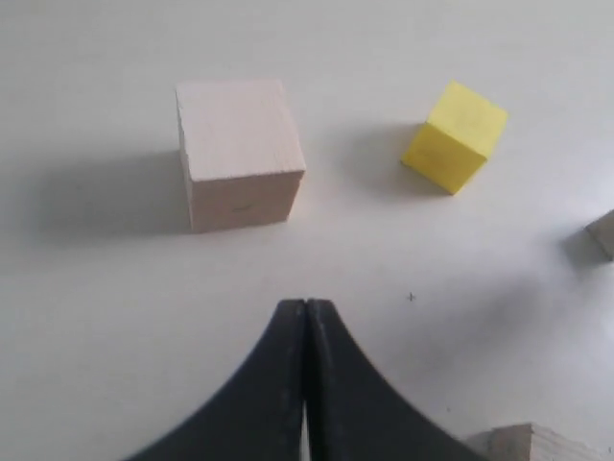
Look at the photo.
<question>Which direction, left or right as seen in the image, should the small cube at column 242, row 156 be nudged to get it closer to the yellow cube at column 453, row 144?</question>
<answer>Right.</answer>
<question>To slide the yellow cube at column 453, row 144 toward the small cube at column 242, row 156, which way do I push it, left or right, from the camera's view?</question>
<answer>Left.</answer>
